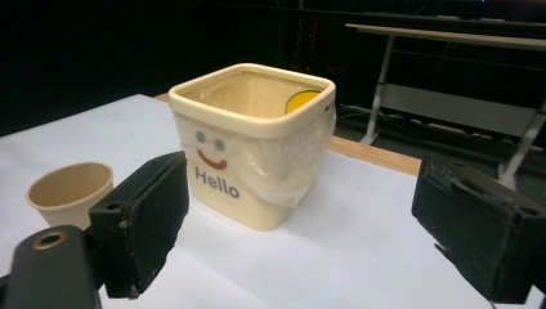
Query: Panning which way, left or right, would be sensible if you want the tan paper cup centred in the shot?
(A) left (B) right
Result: A
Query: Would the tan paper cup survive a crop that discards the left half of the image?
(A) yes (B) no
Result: B
